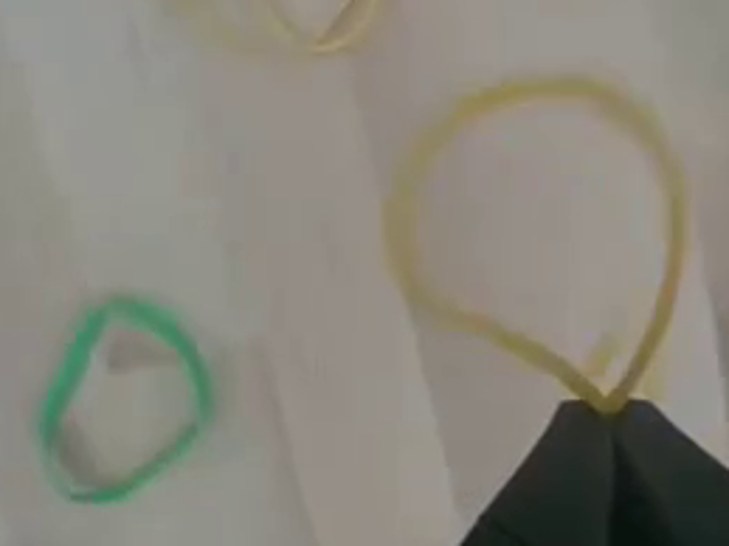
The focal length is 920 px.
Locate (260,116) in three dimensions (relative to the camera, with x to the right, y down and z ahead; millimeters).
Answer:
(-29, -46, 279)

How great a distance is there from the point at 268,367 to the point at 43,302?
0.070 metres

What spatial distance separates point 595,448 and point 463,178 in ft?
0.640

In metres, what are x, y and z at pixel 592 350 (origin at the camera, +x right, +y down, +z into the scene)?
(0.072, 0.024, 0.283)

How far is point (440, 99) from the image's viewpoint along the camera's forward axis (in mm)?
273

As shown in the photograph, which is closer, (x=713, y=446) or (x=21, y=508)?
(x=713, y=446)

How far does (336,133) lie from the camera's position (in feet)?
0.911

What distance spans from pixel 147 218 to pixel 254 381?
0.193 ft

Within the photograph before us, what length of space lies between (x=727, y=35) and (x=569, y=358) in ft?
0.358

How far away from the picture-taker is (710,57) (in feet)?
0.867

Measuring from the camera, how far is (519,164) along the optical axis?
0.275 metres

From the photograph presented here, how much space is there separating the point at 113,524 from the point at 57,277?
0.267 feet

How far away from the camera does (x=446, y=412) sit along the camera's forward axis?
0.290 metres

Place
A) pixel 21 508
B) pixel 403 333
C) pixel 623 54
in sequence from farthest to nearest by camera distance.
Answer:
1. pixel 21 508
2. pixel 403 333
3. pixel 623 54

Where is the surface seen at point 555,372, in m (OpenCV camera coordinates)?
(0.061, 0.032, 0.285)

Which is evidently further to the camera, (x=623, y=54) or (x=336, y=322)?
(x=336, y=322)

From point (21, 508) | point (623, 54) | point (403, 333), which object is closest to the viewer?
point (623, 54)

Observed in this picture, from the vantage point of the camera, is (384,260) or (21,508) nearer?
(384,260)

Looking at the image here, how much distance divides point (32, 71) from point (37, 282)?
0.204 ft

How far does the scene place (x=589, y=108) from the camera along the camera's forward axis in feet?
0.886

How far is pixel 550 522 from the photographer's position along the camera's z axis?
70mm

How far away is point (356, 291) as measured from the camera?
28.6 cm

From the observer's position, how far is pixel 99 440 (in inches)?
11.85
